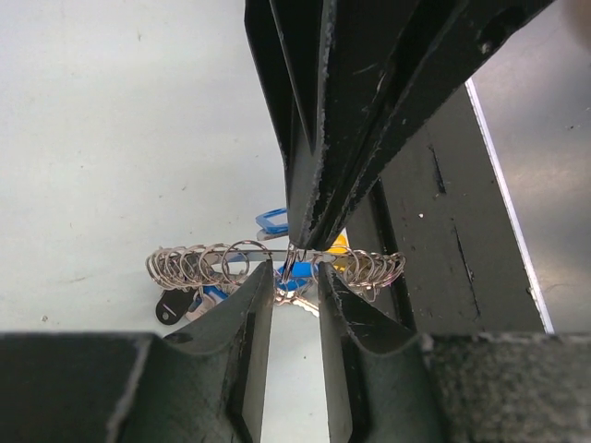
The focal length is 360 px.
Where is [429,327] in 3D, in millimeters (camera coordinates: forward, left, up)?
(308, -112, -88)

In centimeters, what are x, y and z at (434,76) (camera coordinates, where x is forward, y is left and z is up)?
(7.6, -2.9, 3.1)

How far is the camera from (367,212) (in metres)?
0.34

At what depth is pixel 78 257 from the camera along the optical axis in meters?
0.29

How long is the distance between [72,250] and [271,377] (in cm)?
19.1

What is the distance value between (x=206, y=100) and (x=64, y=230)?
0.550ft

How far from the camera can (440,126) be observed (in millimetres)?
359

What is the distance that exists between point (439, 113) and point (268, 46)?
0.30m

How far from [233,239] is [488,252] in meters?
0.23

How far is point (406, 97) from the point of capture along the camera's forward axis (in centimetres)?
7.9

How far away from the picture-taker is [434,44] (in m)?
0.07

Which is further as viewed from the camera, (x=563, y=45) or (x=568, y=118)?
(x=563, y=45)

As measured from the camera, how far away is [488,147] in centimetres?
36.2

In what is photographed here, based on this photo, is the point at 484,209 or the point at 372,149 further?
the point at 484,209

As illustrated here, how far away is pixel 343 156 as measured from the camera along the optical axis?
90 mm

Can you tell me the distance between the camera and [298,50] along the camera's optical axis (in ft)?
0.29

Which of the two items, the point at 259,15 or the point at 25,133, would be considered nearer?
the point at 259,15
